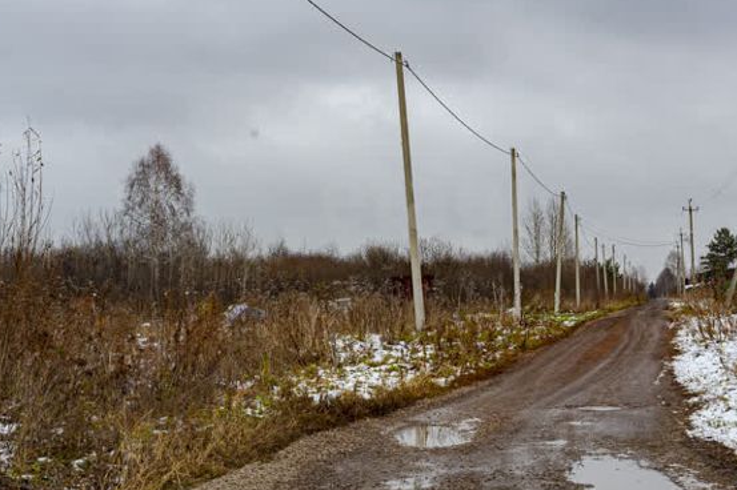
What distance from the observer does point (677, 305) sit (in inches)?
1552

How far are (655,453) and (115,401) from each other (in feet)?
18.2

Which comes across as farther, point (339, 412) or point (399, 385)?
point (399, 385)

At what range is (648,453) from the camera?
8254 millimetres

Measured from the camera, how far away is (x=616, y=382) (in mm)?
14254

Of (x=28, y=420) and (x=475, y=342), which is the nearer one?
(x=28, y=420)

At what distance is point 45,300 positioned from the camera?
880 centimetres

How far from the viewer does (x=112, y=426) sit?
25.2 feet

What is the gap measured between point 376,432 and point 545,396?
159 inches

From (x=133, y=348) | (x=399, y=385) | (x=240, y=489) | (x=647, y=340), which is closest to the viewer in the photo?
(x=240, y=489)

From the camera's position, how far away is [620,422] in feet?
33.3

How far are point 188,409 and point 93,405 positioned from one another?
1.13 meters

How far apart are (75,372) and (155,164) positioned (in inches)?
1427

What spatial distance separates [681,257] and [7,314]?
7292 centimetres

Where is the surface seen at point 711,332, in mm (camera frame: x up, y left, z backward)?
(-2172, -8505, -19778)

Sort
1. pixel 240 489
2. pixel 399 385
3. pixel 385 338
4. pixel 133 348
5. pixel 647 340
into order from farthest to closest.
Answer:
pixel 647 340
pixel 385 338
pixel 399 385
pixel 133 348
pixel 240 489

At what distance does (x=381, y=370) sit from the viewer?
14.0 meters

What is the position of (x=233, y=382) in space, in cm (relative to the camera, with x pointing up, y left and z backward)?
(-180, 175, -1096)

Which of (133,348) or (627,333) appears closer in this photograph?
(133,348)

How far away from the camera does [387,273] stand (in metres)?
54.4

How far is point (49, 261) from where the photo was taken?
918 cm

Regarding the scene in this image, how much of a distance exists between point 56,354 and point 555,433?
552 cm

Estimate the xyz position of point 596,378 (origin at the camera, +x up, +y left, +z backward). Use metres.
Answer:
(-2.48, -4.23, -14.96)
